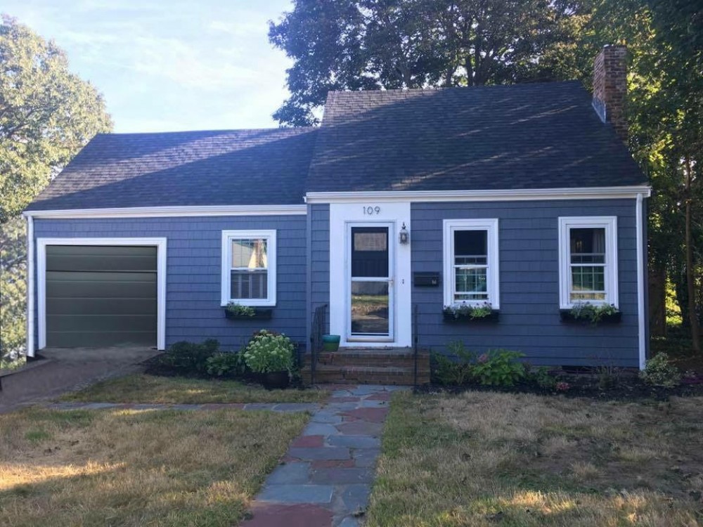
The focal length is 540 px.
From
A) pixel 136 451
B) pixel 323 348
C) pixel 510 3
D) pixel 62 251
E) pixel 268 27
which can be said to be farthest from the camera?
pixel 268 27

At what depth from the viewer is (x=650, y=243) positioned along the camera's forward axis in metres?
12.2

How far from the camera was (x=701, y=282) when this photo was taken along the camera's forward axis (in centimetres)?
1242

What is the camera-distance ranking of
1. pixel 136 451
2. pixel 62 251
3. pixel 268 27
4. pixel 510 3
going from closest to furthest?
1. pixel 136 451
2. pixel 62 251
3. pixel 510 3
4. pixel 268 27

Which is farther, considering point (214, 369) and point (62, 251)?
point (62, 251)

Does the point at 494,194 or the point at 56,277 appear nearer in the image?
the point at 494,194

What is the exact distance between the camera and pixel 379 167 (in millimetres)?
9172

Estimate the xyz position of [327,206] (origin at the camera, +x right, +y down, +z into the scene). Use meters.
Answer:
(-0.39, -0.93, 8.84)

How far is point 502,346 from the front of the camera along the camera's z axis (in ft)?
28.1

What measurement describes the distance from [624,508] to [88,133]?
69.7 feet

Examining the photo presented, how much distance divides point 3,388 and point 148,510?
5.58 m

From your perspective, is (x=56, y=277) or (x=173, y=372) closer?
(x=173, y=372)

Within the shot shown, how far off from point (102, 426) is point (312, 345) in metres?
3.00

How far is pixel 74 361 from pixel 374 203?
593 centimetres

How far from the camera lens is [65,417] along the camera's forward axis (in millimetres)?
5914

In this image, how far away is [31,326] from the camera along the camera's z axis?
10141mm

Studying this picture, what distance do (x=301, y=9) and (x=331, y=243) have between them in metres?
13.4

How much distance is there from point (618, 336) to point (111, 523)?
25.1 ft

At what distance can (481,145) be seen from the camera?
948cm

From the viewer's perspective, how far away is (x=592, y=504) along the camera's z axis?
3.45 m

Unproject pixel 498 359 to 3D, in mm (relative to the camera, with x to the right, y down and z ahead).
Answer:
(2086, 1366, 7633)

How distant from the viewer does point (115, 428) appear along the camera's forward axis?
5.39 metres

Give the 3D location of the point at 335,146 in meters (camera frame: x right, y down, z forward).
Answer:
(-0.29, -2.14, 9.81)
